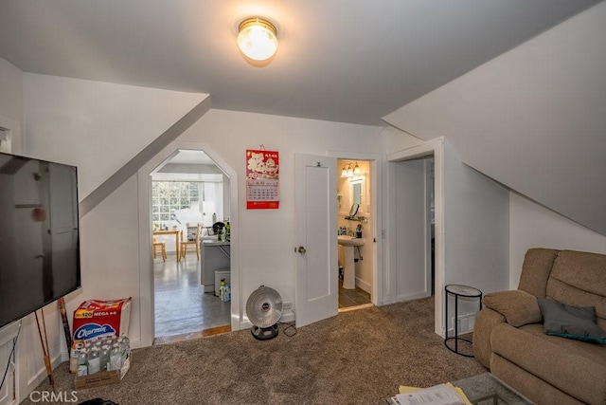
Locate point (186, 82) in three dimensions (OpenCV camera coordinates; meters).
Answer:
(-0.98, -1.01, 2.10)

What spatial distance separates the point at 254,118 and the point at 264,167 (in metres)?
0.58

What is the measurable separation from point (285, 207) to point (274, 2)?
6.75 feet

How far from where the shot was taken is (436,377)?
2.00 metres

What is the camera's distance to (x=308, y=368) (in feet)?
7.00

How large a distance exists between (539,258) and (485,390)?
1555mm

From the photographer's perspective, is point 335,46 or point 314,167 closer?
point 335,46

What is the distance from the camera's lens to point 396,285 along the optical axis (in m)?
3.51

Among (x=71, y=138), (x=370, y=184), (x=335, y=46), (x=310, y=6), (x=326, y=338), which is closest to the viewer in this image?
(x=310, y=6)

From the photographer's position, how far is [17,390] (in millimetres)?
1739

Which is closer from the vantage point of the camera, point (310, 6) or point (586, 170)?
point (310, 6)

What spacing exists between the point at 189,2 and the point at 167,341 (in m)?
2.93

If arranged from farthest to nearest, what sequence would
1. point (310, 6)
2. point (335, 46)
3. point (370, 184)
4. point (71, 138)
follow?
point (370, 184), point (71, 138), point (335, 46), point (310, 6)

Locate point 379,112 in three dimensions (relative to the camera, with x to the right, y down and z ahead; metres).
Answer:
(0.88, -1.03, 2.88)

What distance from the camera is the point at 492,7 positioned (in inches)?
50.5

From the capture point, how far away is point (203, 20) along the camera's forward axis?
1.38m

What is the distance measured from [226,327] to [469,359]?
8.11ft

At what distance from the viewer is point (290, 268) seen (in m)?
3.03

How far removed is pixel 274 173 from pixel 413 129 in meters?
1.67

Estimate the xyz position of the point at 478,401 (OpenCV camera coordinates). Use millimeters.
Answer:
(963, 1090, 1371)

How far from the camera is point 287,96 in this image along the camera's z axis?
2.42 m

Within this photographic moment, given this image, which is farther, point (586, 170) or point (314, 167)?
point (314, 167)

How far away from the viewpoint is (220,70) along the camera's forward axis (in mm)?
1933
